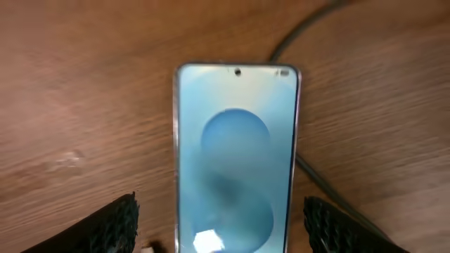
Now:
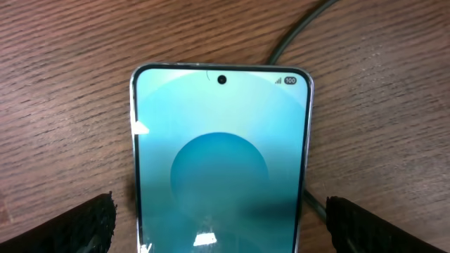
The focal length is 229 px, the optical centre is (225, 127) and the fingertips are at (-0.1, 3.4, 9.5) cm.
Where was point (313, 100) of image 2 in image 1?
[301, 87]
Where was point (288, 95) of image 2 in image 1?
[283, 83]
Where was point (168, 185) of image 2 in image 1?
[199, 147]
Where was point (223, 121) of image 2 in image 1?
[239, 100]
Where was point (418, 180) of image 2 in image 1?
[384, 150]
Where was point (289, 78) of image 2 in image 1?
[284, 71]
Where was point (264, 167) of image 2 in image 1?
[267, 134]
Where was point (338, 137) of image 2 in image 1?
[322, 115]
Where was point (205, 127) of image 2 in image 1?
[226, 104]
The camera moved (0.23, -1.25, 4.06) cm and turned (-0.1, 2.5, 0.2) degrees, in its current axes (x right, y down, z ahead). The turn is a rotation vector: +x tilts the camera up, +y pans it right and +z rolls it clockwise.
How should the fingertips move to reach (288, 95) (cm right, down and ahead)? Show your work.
Match in image 1: (283, 83)
Lens distortion: small
Without the rotation = (283, 83) rotated by (0.1, -2.5, -0.2) degrees = (272, 83)
Shift in x = 272 - 288 = -16 px
Pixels from centre = 272 - 225 = 47 px
Depth = (focal length * move right - pixels from centre * move ahead) / shift = (229 * 0.23 - 47 * 4.06) / (-16) = (52.67 - 190.82) / (-16) = -138.15 / (-16) = 8.6 cm
Right of the camera = (x - centre x) * depth / focal length = (288 - 225) * 8.6 / 229 = 2.4 cm
Down from the camera = (y - centre y) * depth / focal length = (95 - 127) * 8.6 / 229 = -1.2 cm
Offset = (right, down, depth) - fingertips = (2.4, -1.2, 8.6) - (-0.1, 3.4, 9.5) = (2.5, -4.6, -0.9) cm
Between the fingers? no
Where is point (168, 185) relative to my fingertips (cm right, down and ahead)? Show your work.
Match in image 1: (199, 147)
Lens distortion: small
Without the rotation = (199, 147) rotated by (0.1, -2.5, -0.2) degrees = (189, 147)
Shift in y = 147 - 185 = -38 px
Pixels from centre = 147 - 127 = 20 px
Depth = (focal length * move down - pixels from centre * move ahead) / shift = (229 * (-1.25) - 20 * 4.06) / (-38) = (-286.25 - 81.2) / (-38) = -367.45 / (-38) = 9.7 cm
Right of the camera = (x - centre x) * depth / focal length = (168 - 225) * 9.7 / 229 = -2.4 cm
Down from the camera = (y - centre y) * depth / focal length = (185 - 127) * 9.7 / 229 = 2.5 cm
Offset = (right, down, depth) - fingertips = (-2.4, 2.5, 9.7) - (-0.1, 3.4, 9.5) = (-2.3, -0.9, 0.2) cm
Between the fingers? maybe
